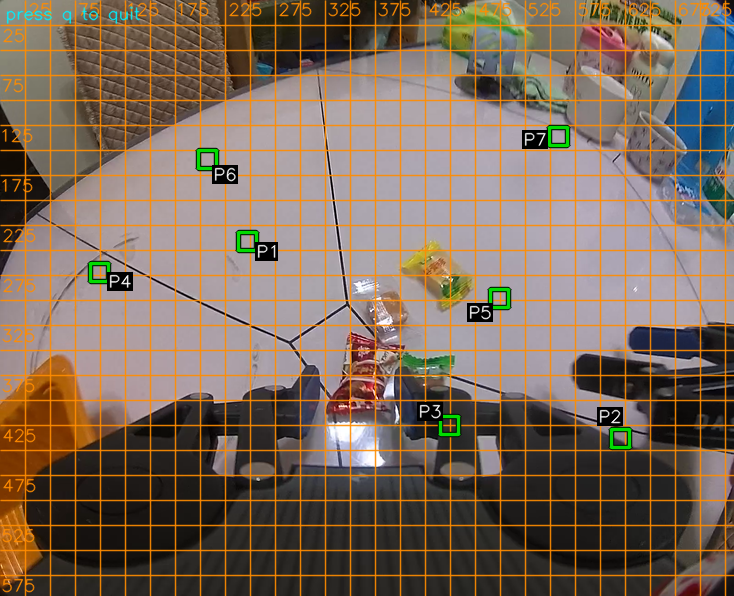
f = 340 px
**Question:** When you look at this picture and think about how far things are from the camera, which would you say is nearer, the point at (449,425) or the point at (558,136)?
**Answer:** point at (449,425)

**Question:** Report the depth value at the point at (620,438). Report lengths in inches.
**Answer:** 6.6

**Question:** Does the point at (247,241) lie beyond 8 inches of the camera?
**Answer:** Yes.

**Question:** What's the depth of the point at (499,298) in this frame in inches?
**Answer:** 8.8

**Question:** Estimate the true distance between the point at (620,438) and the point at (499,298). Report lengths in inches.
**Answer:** 5.5

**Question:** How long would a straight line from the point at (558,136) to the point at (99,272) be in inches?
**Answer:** 20.5

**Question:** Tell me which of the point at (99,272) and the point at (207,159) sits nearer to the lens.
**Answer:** point at (99,272)

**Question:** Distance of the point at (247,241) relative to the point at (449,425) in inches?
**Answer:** 8.3

